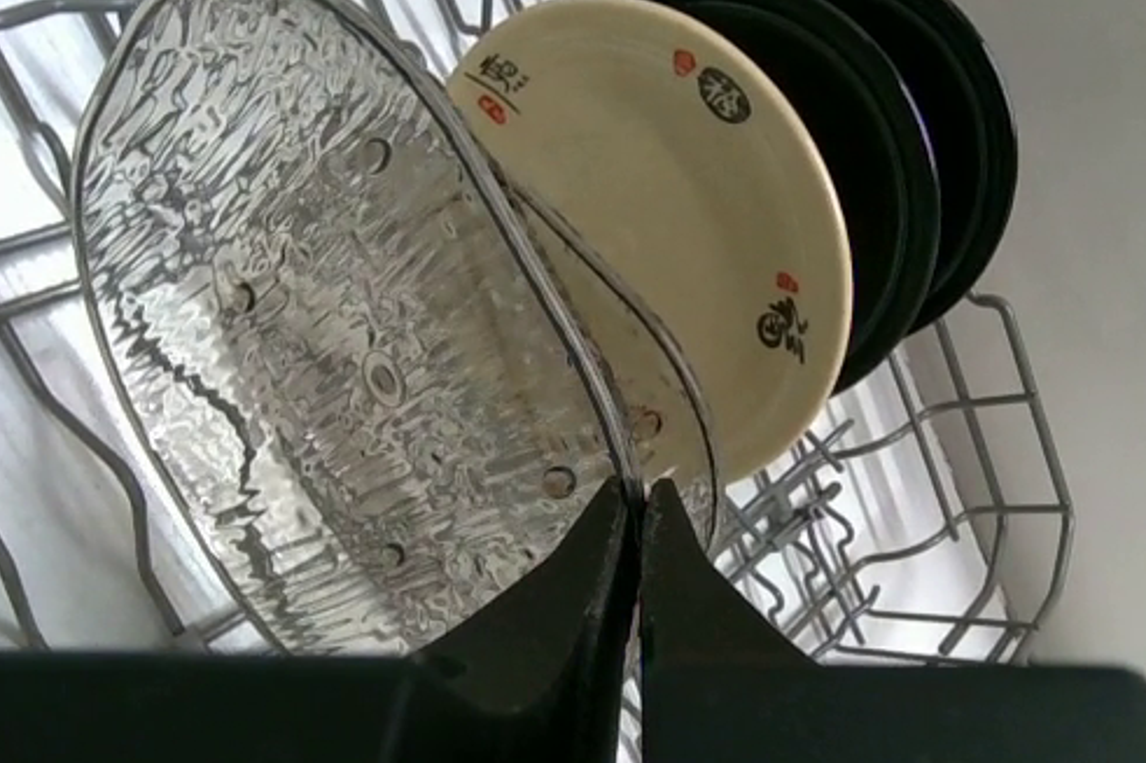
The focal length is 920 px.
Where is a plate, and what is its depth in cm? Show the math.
Pixel: (638, 122)
Edges: (548, 3), (828, 391)
Size in the image = √((828 − 548)² + (391 − 3)²) = 478 px
Actual size ≈ 13.1 cm
Distance = focal length × actual size / size in the image = 920 × 13.1 / 478 = 25.2 cm
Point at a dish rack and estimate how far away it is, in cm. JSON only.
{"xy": [867, 542], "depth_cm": 45.8}
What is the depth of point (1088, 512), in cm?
49.3
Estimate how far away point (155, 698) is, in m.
0.03
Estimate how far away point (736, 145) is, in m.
0.25
